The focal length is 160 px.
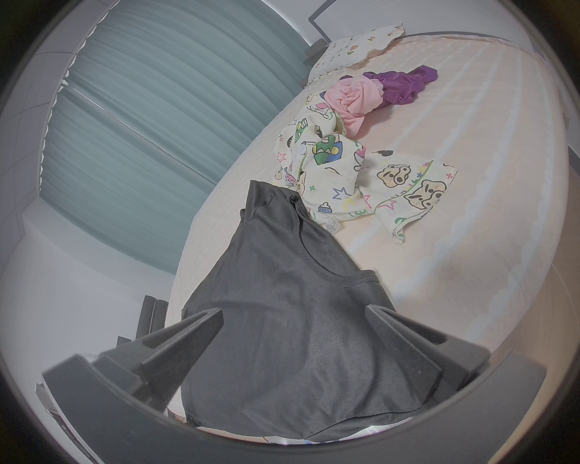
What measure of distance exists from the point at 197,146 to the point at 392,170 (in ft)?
5.438

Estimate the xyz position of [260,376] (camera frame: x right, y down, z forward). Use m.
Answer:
(-0.042, 0.210, 0.177)

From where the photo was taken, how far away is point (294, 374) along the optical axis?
150mm

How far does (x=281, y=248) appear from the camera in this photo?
266 mm

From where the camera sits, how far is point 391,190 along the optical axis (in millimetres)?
179

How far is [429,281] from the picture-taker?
0.112 m

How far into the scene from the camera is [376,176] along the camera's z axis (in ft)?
0.645

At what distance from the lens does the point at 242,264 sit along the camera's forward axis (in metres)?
0.331

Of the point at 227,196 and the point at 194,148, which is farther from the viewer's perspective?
the point at 194,148

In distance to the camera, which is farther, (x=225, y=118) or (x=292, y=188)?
(x=225, y=118)

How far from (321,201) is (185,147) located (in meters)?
1.647

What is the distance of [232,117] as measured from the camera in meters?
1.203

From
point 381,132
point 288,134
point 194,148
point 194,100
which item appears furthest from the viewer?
point 194,148

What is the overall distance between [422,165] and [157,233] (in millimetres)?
2379

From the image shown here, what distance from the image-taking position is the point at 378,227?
0.568ft

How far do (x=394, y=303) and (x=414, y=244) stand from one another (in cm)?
6.3

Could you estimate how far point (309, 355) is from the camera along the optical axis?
15.1 cm

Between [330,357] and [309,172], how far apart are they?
226 mm

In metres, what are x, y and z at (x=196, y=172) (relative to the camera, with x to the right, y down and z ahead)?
(-0.955, -0.609, 1.399)

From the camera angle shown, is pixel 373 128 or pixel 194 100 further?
pixel 194 100

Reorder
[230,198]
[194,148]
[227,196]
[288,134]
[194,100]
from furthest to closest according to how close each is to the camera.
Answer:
[194,148]
[194,100]
[227,196]
[230,198]
[288,134]

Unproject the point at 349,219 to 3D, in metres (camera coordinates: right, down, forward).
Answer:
(0.083, -0.017, 0.206)

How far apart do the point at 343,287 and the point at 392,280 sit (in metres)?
0.053
